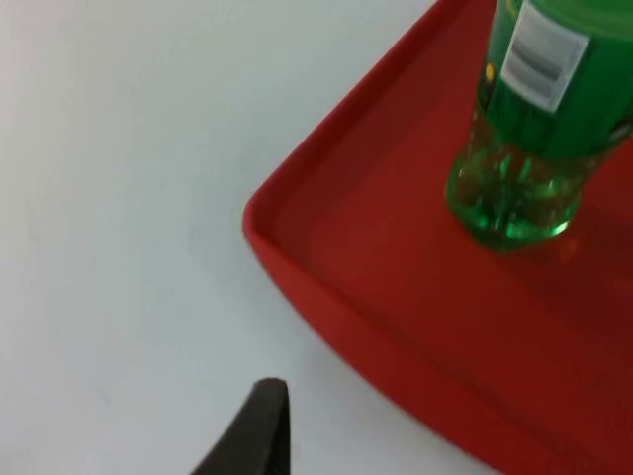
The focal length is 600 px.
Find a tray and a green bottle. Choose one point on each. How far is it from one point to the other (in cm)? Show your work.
Tray: pixel (504, 350), depth: about 28.4 cm
Green bottle: pixel (552, 111), depth: about 19.7 cm
Offset across the image: about 9.2 cm
Depth offset = 28.4 - 19.7 = 8.7 cm
Straight-line distance = sqrt(offset across the image^2 + depth offset^2) = sqrt(9.2^2 + 8.7^2) = 12.7 cm
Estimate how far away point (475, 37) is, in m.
0.363
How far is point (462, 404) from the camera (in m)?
0.270
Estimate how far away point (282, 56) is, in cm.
37.4
